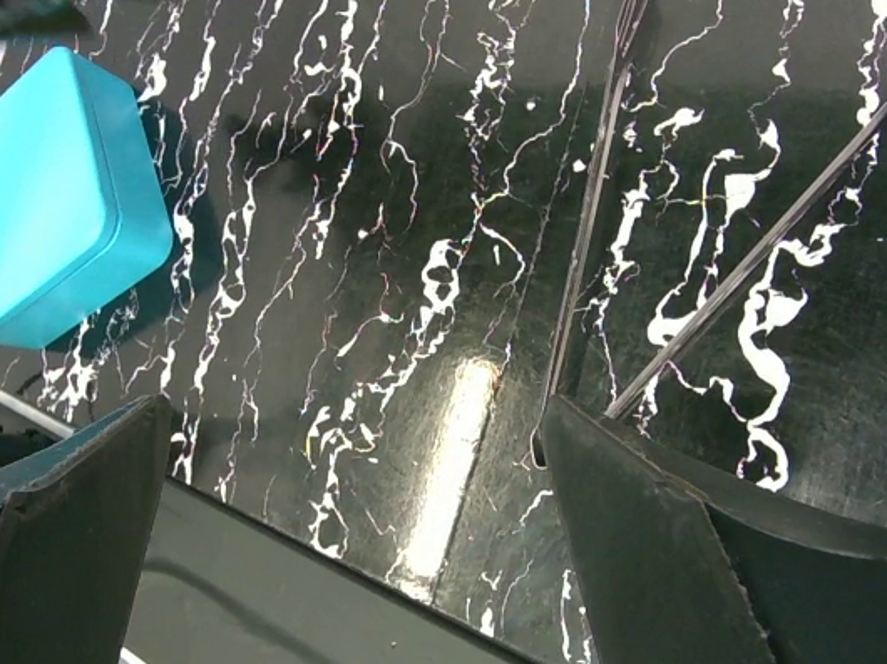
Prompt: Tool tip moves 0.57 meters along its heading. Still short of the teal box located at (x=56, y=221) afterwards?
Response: no

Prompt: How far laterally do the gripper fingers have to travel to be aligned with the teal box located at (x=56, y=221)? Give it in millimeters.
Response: 216 left

